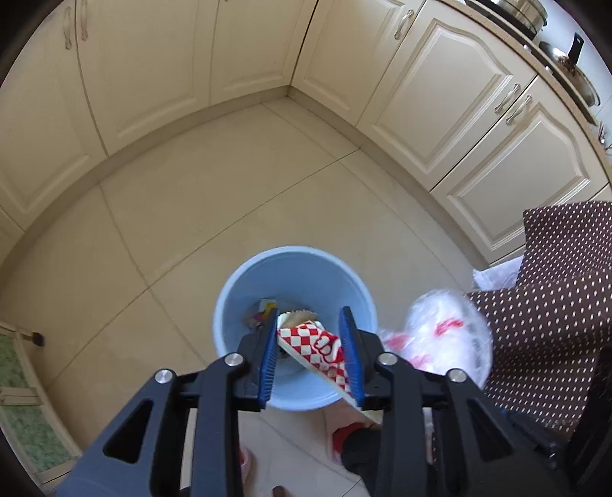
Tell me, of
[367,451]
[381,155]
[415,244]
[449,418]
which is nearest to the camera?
[449,418]

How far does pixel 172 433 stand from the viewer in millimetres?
46

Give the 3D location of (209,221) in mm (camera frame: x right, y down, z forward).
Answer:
(-280, -98, 627)

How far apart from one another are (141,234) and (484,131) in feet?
3.615

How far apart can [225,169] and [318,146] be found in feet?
1.282

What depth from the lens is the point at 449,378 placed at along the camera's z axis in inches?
2.39

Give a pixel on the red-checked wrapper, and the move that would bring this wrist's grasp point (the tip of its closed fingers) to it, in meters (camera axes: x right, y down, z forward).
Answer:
(318,350), offset (0.006, 0.017, -0.008)

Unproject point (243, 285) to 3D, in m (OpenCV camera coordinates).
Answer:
(-0.100, 0.046, 0.355)

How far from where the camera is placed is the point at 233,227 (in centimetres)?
64.0

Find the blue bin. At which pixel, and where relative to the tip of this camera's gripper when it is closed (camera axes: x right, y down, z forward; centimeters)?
[245,291], offset (-10.2, 2.3, 24.4)

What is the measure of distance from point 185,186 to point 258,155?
11.16 inches

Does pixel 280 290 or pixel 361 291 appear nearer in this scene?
pixel 361 291

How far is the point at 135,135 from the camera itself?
1.828 ft

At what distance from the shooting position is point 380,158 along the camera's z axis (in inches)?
35.81

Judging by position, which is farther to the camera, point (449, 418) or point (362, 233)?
point (362, 233)

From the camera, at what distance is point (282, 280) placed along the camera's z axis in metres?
0.453

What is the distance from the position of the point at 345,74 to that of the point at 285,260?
2.715ft

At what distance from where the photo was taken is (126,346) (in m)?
0.427

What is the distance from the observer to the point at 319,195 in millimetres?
771
